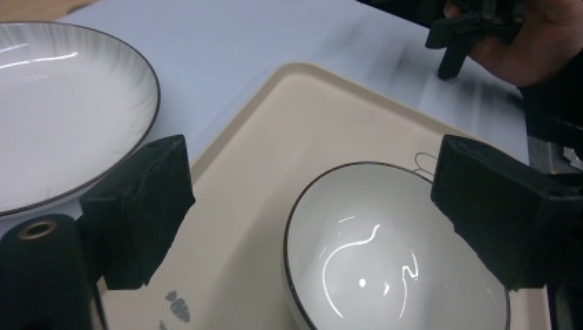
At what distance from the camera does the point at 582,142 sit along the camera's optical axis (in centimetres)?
33.6

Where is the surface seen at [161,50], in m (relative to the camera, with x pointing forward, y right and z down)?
(0.306, -0.134, -0.119)

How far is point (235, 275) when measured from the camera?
0.623 ft

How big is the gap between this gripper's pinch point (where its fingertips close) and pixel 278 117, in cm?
17.7

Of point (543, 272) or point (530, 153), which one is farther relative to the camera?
point (530, 153)

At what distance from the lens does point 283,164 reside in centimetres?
24.8

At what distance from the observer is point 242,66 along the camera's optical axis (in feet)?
1.038

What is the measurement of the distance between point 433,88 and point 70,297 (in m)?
0.390

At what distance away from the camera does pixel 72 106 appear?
0.236 m

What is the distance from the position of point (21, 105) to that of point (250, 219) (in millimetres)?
199

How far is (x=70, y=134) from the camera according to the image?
223 mm

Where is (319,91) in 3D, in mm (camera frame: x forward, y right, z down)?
(315, 30, -78)

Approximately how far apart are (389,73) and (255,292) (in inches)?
11.54

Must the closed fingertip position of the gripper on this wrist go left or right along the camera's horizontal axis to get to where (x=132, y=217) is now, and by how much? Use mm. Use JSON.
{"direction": "left", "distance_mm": 39}

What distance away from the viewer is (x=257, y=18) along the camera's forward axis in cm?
37.6

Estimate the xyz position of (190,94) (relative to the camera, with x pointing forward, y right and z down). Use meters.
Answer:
(0.278, -0.094, -0.066)

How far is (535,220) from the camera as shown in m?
0.064

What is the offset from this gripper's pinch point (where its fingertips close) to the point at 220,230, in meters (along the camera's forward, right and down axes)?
(0.097, -0.053, 0.049)

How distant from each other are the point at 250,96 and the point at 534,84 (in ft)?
1.039

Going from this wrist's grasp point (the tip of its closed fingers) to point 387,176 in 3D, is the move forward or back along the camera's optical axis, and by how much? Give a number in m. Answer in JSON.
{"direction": "forward", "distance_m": 0.072}

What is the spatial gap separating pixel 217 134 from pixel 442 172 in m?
0.180

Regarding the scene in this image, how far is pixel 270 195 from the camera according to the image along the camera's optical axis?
0.749 ft

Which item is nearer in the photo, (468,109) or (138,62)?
(138,62)

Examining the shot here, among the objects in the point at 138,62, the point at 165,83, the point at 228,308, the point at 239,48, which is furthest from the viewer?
the point at 239,48

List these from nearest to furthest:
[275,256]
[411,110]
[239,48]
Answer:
[275,256], [411,110], [239,48]

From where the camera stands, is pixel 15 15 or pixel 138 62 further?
pixel 15 15

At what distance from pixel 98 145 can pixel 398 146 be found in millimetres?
256
